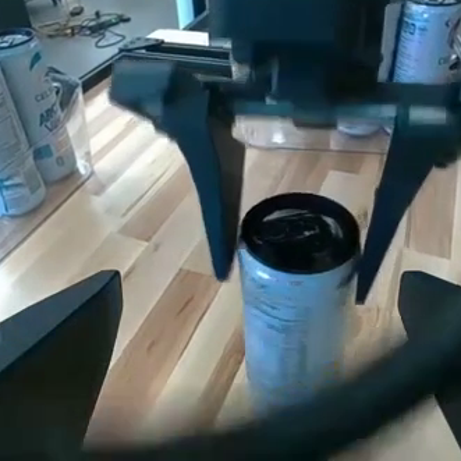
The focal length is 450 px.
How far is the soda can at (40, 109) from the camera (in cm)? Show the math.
Real size ≈ 16.1 cm
Opposite edges: (3, 31), (70, 173)
Apparent size = √((70 − 3)² + (173 − 31)²) = 157 px
Distance from the camera = focal length × real size ÷ apparent size = 450 × 16.1 ÷ 157 = 46.1 cm
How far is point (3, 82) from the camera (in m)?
0.416
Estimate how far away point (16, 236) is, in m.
0.455
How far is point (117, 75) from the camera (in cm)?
20.7
